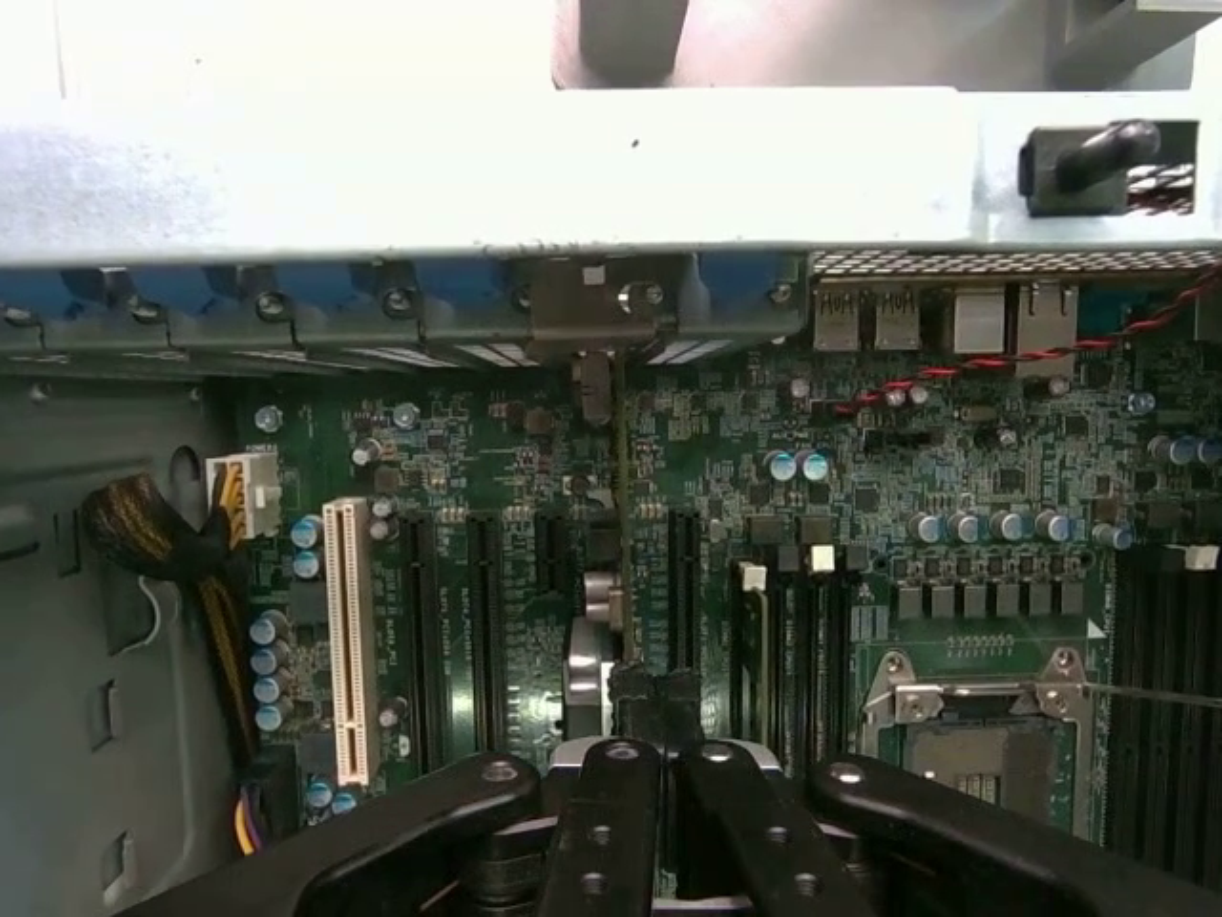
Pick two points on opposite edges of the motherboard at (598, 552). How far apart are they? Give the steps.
Real size ~ 27.4 cm
Edge pixels: (251, 544), (1118, 565)
Size in the image = sqrt((1118 - 251)**2 + (565 - 544)**2) = 867 px
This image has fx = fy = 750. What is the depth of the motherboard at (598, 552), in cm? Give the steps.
Distance = focal length * real size / size in the image = 750 * 27.4 / 867 = 23.7 cm
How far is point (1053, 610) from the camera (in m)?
0.237
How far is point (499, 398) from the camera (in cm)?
23.0
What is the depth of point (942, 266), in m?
0.185
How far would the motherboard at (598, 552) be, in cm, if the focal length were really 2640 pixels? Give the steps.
Distance = focal length * real size / size in the image = 2640 * 27.4 / 867 = 83.4 cm
